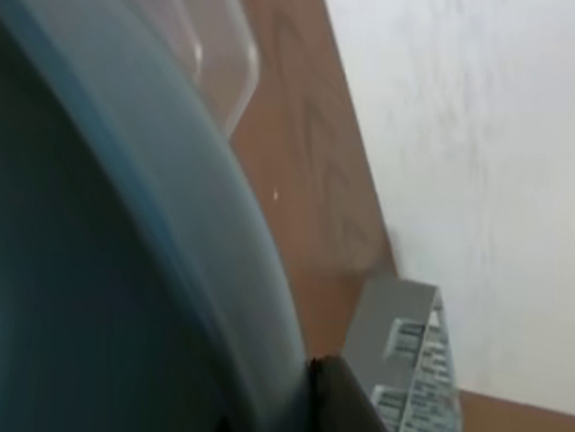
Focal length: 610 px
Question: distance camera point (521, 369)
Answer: 1.149 meters

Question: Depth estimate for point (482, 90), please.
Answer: 0.658 meters

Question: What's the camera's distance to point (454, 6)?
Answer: 0.585 meters

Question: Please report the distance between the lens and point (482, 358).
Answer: 1.158 meters

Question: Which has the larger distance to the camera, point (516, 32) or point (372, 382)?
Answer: point (372, 382)

